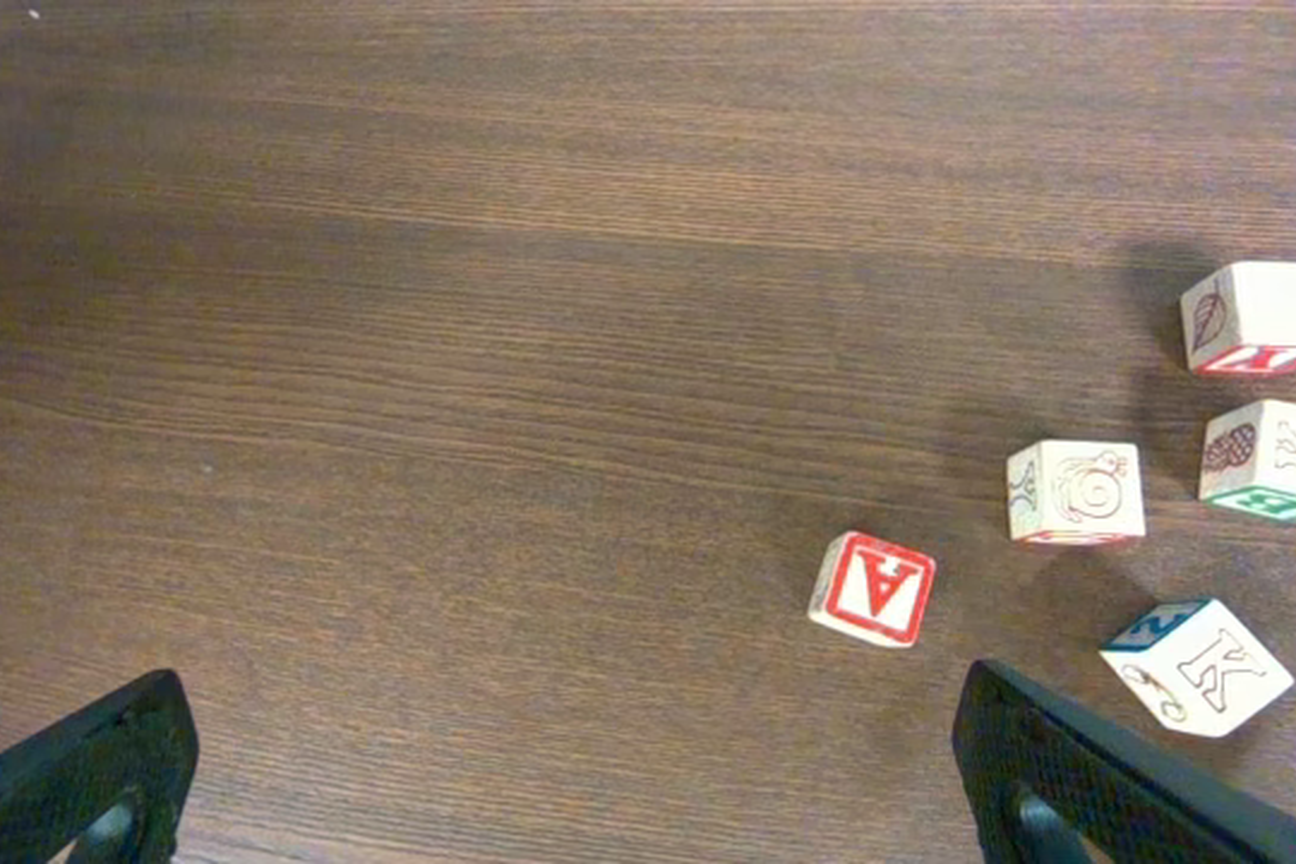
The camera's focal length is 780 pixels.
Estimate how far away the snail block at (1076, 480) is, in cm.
26.5
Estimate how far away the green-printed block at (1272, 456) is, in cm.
27.8
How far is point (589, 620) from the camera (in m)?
0.295
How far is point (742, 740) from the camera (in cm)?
27.7
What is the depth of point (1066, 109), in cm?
33.2
